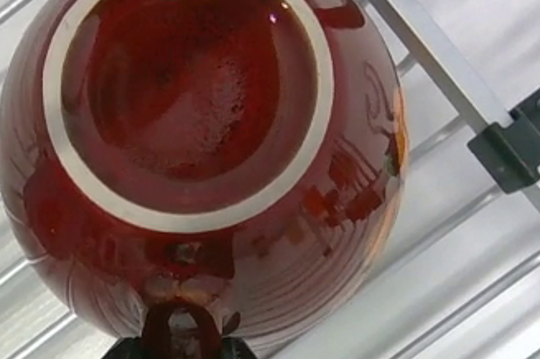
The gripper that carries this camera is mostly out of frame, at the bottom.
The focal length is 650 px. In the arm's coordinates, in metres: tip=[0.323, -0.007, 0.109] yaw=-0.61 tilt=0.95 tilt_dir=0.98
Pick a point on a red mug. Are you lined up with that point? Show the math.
Red mug: at (201, 124)
Where the gripper would land if lowered vertically: (180, 355)
Gap right in the image ≈ 0.005 m
Gap up in the image ≈ 0.046 m
Image right, in the arm's axes = (cos(yaw), sin(yaw)) = (cos(-0.61), sin(-0.61)) = (0.820, -0.573)
Image up, in the arm's axes = (-sin(yaw), cos(yaw)) = (0.573, 0.820)
Move = gap right · image right + gap up · image up = 0.005 · (0.820, -0.573) + 0.046 · (0.573, 0.820) = (0.030, 0.035) m
Target = tip + move = (0.323, -0.007) + (0.030, 0.035) = (0.353, 0.028) m
Distance to move = √(0.030² + 0.035²) = 0.046 m
Lined up (within 0.02 m)? 0.046 ≥ 0.02, so no
